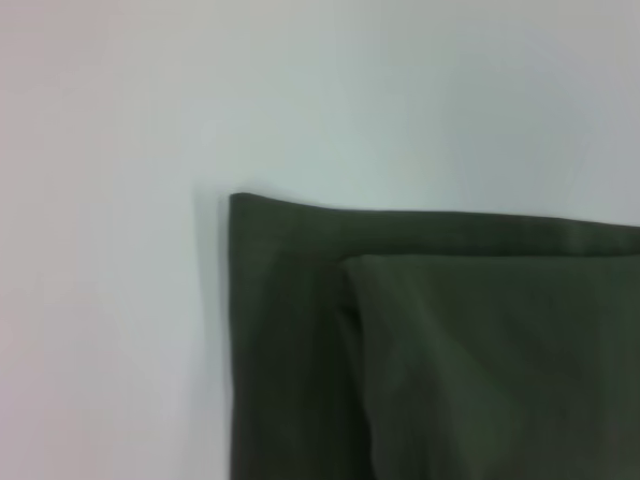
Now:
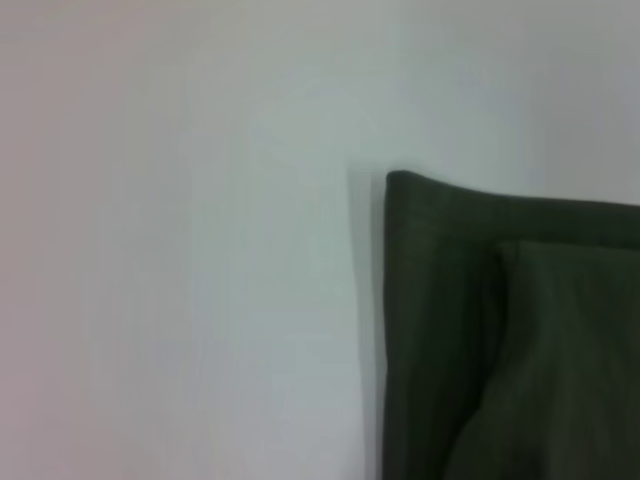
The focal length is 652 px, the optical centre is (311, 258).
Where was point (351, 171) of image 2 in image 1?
[195, 193]
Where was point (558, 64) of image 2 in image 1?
[408, 75]
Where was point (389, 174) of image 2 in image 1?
[230, 196]
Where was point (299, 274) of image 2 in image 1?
[139, 303]
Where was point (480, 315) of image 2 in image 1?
[328, 330]
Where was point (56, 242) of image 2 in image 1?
out of view
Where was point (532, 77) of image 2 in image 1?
[380, 90]
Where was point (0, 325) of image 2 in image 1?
out of view
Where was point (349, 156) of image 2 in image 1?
[192, 178]
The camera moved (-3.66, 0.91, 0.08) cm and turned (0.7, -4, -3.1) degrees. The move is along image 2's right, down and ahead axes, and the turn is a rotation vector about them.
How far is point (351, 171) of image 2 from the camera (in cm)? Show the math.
Same point in image 1: (195, 193)
Lens distortion: small
Without the rotation = (195, 193) rotated by (-0.7, 4, 3.1) degrees = (245, 197)
Disparity in x = 245 − 351 = -106 px
Pixels from centre = 245 − 311 = -66 px
Depth = (focal length × move right − pixels from centre × move ahead) / disparity = (652 × (-3.66) − (-66) × 0.08) / (-106) = (-2386.32 − (-5.28)) / (-106) = -2381.04 / (-106) = 22.5 cm
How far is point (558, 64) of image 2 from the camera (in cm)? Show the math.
Same point in image 1: (408, 75)
Lens distortion: small
Without the rotation = (408, 75) rotated by (-0.7, 4, 3.1) degrees = (464, 88)
Disparity in x = 464 − 558 = -94 px
Pixels from centre = 464 − 311 = 153 px
Depth = (focal length × move right − pixels from centre × move ahead) / disparity = (652 × (-3.66) − 153 × 0.08) / (-94) = (-2386.32 − 12.24) / (-94) = -2398.56 / (-94) = 25.5 cm
